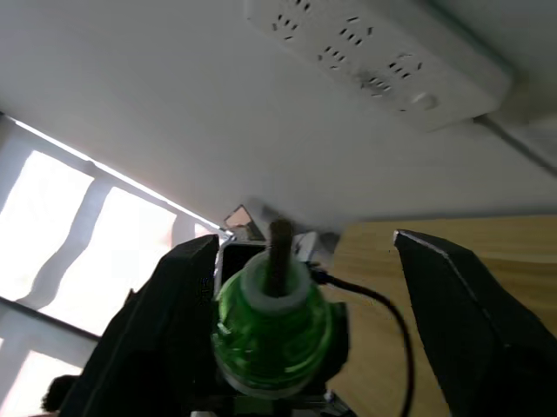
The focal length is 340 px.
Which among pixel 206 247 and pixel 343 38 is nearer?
pixel 206 247

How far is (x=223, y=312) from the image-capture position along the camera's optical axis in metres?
0.101

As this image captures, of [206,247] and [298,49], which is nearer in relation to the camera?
[206,247]

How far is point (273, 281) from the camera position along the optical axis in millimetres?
91

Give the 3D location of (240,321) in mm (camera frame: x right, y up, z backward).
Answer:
(-11, -31, -97)

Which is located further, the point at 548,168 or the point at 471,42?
the point at 548,168

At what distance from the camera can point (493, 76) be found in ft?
0.694

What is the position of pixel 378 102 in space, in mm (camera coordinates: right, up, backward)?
(80, 89, -274)

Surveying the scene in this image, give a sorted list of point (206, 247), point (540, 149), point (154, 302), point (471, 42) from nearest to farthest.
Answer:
point (154, 302), point (206, 247), point (471, 42), point (540, 149)

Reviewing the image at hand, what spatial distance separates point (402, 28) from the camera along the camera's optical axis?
0.649 feet

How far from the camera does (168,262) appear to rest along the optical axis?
79 millimetres

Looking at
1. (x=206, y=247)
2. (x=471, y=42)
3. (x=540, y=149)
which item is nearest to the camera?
(x=206, y=247)

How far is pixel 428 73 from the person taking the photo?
22.1 cm

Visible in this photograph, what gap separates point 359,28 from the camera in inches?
8.24

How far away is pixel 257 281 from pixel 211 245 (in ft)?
0.055

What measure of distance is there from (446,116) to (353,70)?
0.078 meters

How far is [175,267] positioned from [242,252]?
12.6cm

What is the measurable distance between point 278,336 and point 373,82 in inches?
8.54

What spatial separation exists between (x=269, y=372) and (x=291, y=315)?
2.0 cm

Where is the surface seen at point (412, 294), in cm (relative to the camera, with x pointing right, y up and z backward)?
(3.8, -2.4, -9.7)

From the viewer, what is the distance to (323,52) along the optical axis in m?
0.246

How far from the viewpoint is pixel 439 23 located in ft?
0.653
